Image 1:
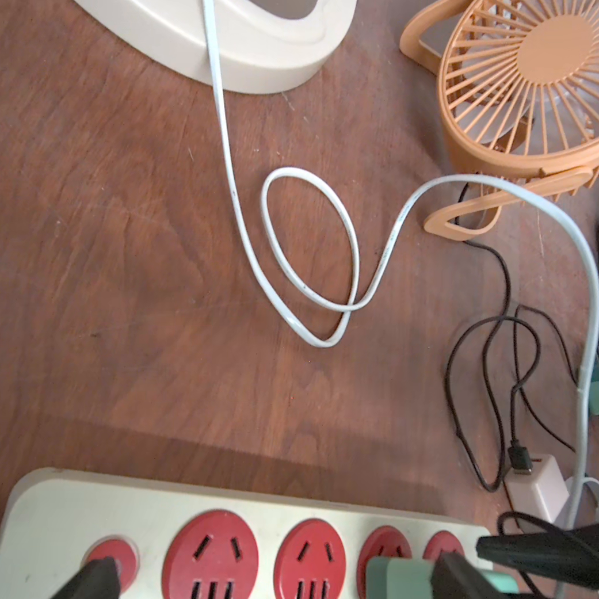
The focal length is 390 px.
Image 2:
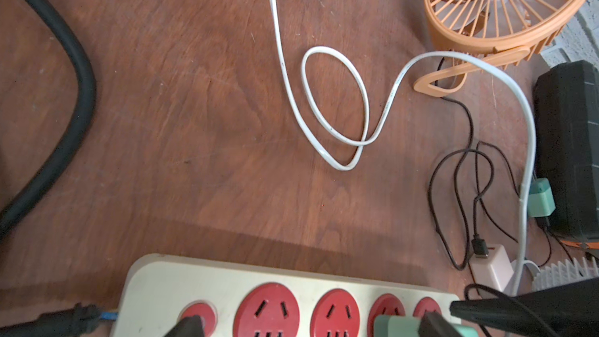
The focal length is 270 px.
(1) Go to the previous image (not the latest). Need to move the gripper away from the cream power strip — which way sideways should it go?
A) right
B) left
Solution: A
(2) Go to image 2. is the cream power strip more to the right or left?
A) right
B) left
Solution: B
